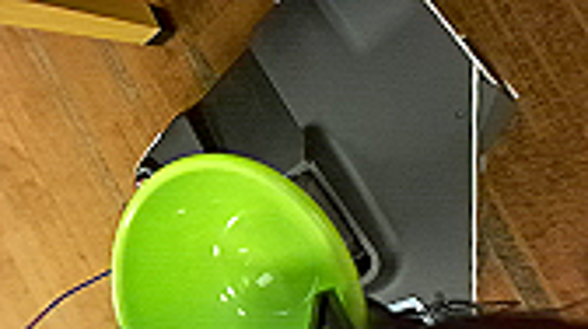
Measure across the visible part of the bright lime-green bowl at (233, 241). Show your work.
Physical size ≈ 10.3 cm
Edge pixels: (117, 241), (341, 241)
Apparent size = 341 - 117 = 224 px
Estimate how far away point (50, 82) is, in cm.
119.9
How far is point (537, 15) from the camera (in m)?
0.54
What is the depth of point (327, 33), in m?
0.43
